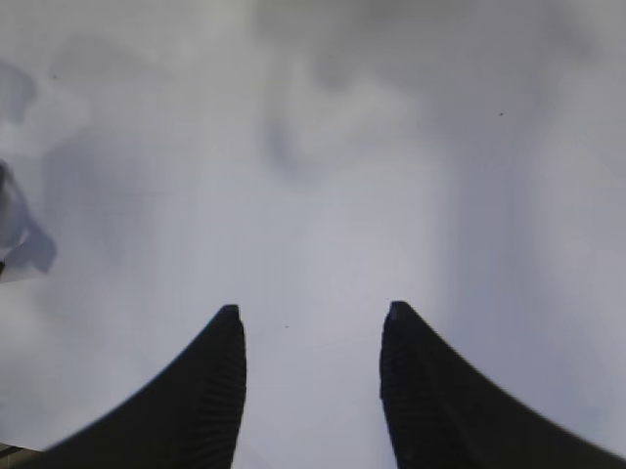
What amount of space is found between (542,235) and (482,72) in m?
0.10

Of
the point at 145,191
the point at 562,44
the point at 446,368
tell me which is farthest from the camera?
the point at 145,191

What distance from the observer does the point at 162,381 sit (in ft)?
0.27

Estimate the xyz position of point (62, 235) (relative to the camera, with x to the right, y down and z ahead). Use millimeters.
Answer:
(-171, 13, 328)

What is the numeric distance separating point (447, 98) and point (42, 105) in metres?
0.25

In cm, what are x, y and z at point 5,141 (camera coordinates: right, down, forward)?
(-20.5, -5.0, 32.0)

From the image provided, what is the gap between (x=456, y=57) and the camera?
0.27 meters

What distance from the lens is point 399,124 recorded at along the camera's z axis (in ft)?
0.92

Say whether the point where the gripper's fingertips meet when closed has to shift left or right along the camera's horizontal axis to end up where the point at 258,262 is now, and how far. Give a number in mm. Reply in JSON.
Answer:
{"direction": "left", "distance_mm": 35}

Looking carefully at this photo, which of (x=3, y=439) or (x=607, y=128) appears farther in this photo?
(x=3, y=439)

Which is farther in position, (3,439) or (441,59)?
(3,439)

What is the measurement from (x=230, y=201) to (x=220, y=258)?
3.9 centimetres

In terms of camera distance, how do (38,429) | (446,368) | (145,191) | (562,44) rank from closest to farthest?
(446,368) < (562,44) < (145,191) < (38,429)

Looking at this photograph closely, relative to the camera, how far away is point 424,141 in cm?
27.9

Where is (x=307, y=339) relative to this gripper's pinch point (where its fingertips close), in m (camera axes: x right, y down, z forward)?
(-0.004, 0.056, 0.195)

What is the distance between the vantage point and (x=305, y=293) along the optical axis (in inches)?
12.21

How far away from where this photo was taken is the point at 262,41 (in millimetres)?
282

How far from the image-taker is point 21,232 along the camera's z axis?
332 mm

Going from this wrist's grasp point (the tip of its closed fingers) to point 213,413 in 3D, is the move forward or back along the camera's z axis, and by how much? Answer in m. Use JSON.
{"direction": "back", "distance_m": 0.034}

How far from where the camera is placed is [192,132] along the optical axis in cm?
29.9

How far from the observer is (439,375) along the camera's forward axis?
0.275 ft

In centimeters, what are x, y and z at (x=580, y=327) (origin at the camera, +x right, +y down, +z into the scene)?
(15.8, 6.6, 28.8)

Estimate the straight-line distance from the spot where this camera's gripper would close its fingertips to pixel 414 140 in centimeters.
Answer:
18.3

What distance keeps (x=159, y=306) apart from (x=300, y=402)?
11.6cm

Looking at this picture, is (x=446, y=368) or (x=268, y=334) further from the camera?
(x=268, y=334)

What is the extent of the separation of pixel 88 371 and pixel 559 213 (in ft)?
1.08

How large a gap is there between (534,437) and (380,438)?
0.28 metres
